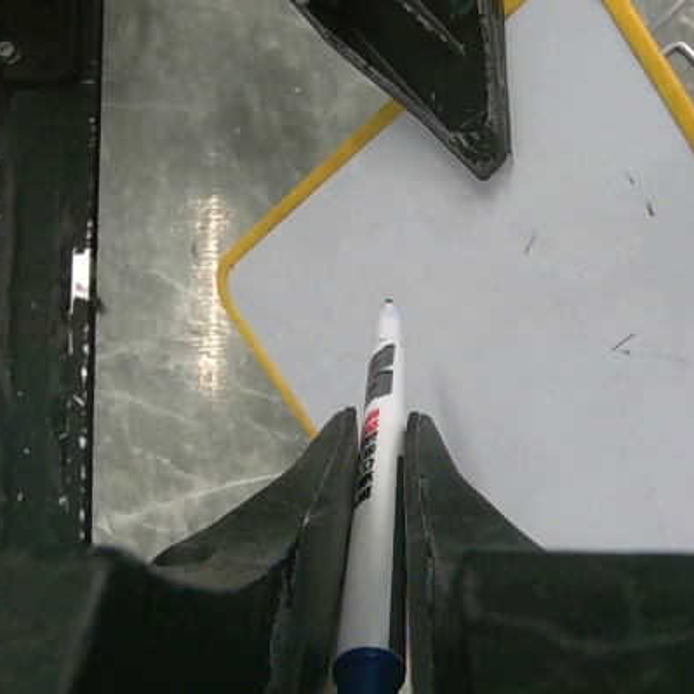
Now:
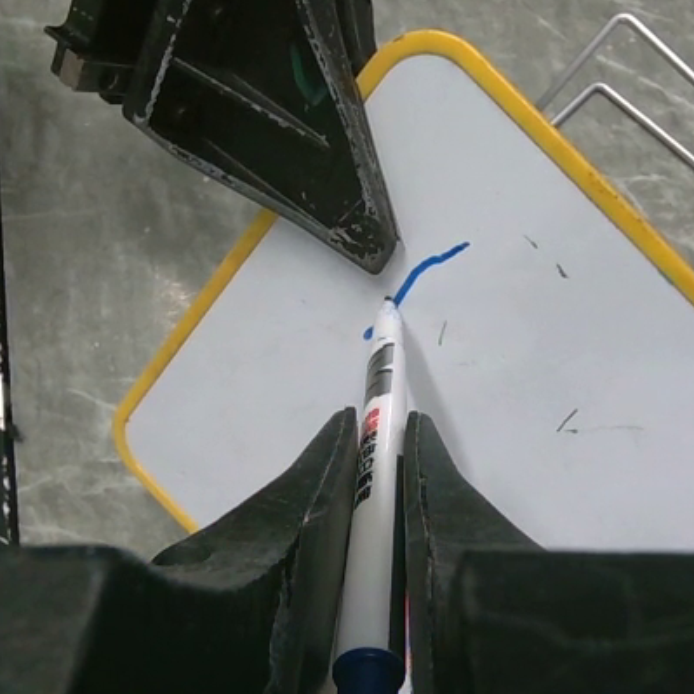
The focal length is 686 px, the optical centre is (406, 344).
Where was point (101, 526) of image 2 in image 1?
[171, 399]
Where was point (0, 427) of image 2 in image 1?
[85, 297]
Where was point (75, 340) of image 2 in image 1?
[161, 225]
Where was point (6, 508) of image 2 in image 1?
[84, 372]
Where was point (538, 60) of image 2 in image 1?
hidden
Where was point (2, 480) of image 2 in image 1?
[83, 346]
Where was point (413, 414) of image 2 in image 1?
on the gripper
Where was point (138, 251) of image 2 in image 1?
[227, 149]
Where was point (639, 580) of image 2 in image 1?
on the gripper
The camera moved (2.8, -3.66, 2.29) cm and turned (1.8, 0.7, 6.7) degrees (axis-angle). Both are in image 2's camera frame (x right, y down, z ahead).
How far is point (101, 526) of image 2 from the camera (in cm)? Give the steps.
Same point in image 1: (171, 399)
Lens distortion: small
With the camera's turn undone = (171, 399) rotated by (-1.8, -0.7, -6.7) degrees = (170, 449)
Disparity in y = 449 - 526 = -77 px
Pixels from centre = 449 - 344 = 105 px
Depth = (focal length × move down - pixels from centre × move ahead) / disparity = (686 × (-3.66) - 105 × 2.29) / (-77) = (-2510.76 - 240.45) / (-77) = -2751.21 / (-77) = 35.7 cm
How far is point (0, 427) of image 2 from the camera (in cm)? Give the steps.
Same point in image 1: (85, 297)
Lens distortion: small
With the camera's turn undone = (85, 297) rotated by (-1.8, -0.7, -6.7) degrees = (73, 357)
Disparity in x = 73 - 0 = 73 px
Pixels from centre = 73 - 406 = -333 px
Depth = (focal length × move right - pixels from centre × move ahead) / disparity = (686 × 2.8 - (-333) × 2.29) / 73 = (1920.8 - (-762.57)) / 73 = 2683.37 / 73 = 36.8 cm
